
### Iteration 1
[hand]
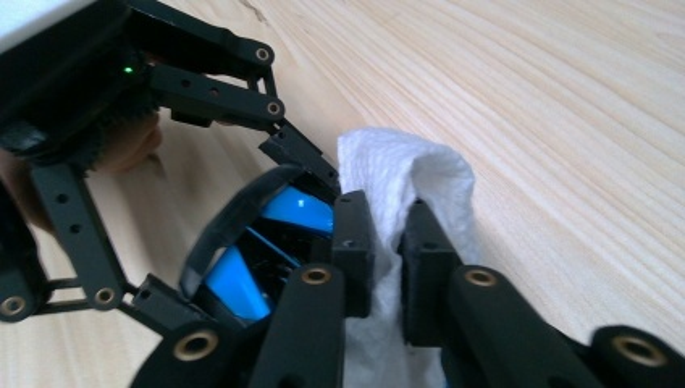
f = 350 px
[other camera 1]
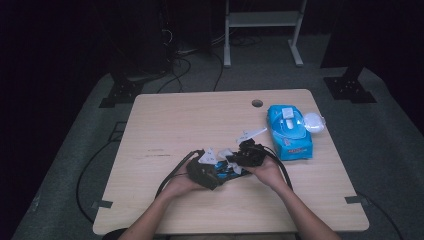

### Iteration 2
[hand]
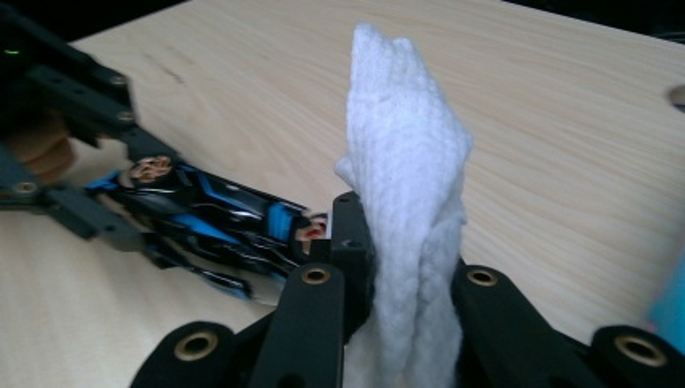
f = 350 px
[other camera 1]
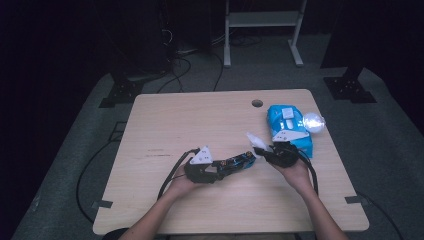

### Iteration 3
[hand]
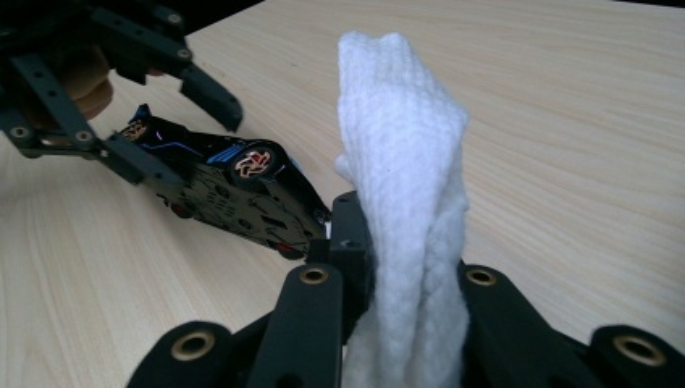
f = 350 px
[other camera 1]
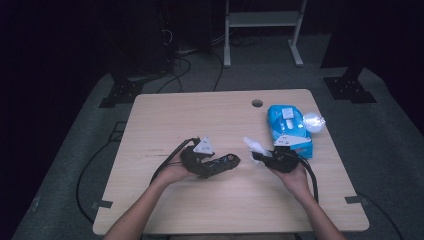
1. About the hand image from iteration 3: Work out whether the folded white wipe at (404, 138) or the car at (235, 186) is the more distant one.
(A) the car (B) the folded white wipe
(A)
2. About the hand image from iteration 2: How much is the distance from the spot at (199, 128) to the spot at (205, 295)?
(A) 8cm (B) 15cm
(B)
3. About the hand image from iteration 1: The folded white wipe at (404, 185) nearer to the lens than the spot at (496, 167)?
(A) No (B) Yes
(B)
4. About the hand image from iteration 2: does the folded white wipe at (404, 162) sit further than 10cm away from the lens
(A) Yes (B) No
(B)
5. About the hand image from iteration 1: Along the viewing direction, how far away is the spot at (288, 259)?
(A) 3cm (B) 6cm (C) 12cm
(C)
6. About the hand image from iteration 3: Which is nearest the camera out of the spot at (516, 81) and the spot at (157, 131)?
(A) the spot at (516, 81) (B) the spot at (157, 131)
(B)
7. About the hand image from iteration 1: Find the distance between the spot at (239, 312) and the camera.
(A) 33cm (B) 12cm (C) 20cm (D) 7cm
(B)
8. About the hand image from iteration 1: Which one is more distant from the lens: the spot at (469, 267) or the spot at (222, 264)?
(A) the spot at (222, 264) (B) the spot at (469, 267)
(A)
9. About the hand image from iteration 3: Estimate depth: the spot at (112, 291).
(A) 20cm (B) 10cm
(A)
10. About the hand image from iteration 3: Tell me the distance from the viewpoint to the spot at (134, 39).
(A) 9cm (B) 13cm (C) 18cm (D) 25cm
(C)
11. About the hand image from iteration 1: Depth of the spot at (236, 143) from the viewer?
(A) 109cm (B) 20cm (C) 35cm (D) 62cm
(B)
